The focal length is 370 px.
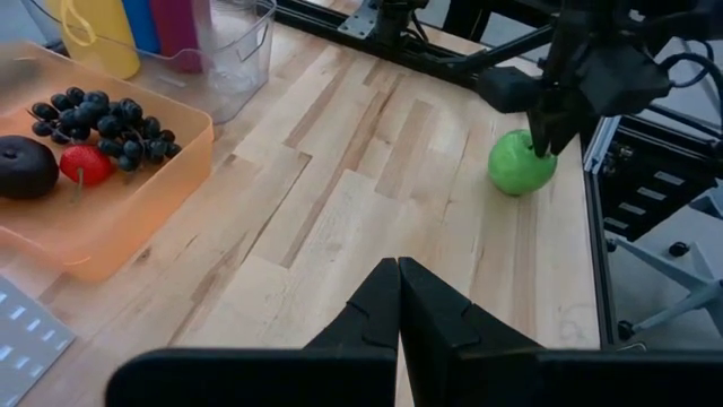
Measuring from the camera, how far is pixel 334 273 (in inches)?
14.34

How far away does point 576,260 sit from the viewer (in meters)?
0.43

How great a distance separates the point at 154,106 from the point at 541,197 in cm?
48.5

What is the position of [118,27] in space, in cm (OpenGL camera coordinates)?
(-29.6, 21.5, -43.5)

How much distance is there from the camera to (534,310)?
37.9 centimetres

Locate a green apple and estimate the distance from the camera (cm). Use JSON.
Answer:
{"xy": [521, 162], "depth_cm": 43.4}

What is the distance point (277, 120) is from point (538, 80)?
317mm

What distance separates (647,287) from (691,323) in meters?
0.19

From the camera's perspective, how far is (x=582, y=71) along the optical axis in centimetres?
33.7

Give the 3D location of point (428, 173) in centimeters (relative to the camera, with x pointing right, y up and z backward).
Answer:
(8.4, 4.4, -48.0)

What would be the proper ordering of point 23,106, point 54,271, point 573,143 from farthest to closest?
1. point 573,143
2. point 23,106
3. point 54,271

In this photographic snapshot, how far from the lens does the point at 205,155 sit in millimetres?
381

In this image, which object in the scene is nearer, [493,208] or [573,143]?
[493,208]

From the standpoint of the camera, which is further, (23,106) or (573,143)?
(573,143)

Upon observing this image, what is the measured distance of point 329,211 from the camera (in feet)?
1.35

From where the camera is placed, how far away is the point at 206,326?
1.018 feet

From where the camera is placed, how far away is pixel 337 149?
18.74 inches

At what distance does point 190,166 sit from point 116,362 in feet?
0.59
